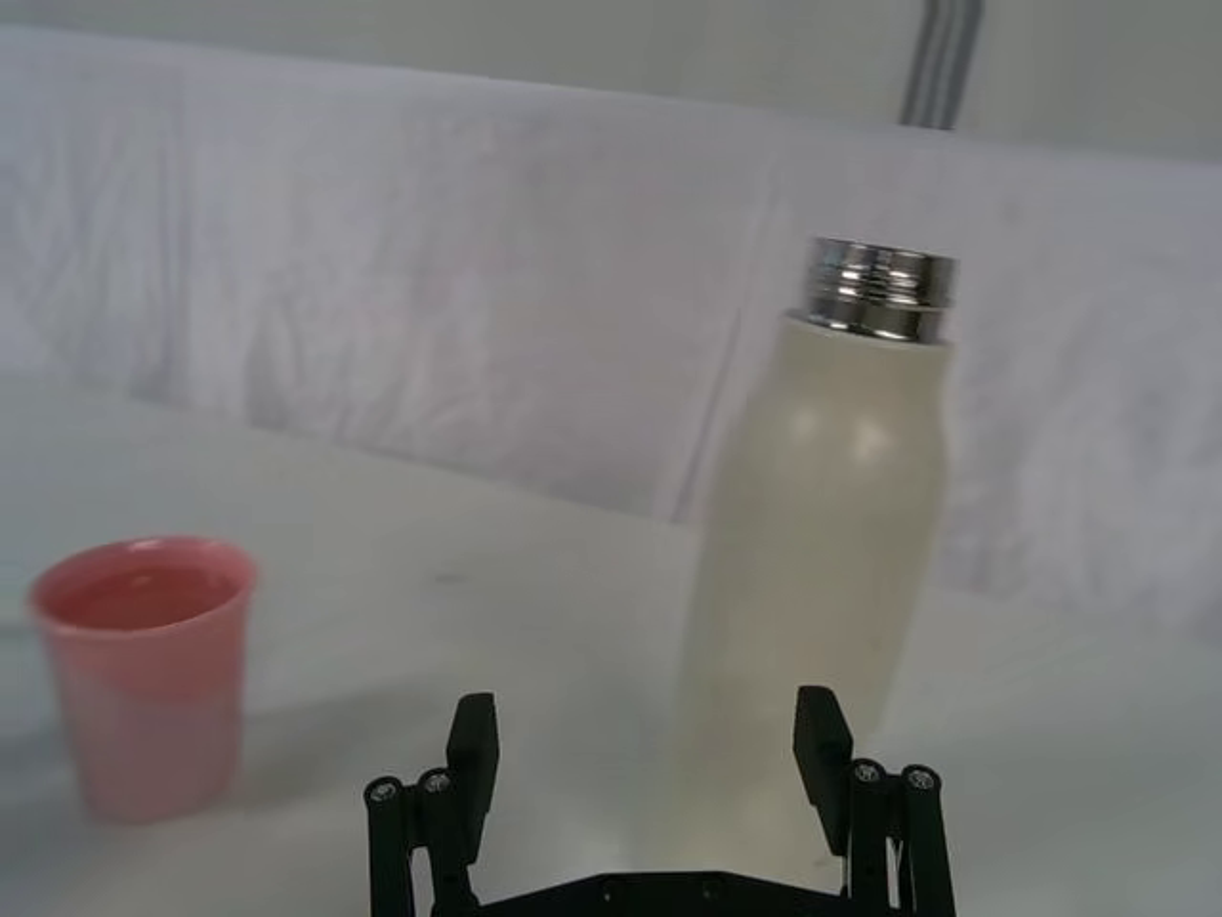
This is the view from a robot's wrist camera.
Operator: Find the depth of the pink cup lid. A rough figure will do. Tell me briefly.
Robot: The pink cup lid sits about 24 centimetres away.
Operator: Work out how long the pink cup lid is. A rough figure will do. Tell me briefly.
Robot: 10 centimetres.
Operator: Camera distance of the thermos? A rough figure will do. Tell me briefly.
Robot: The camera is 20 centimetres from the thermos.
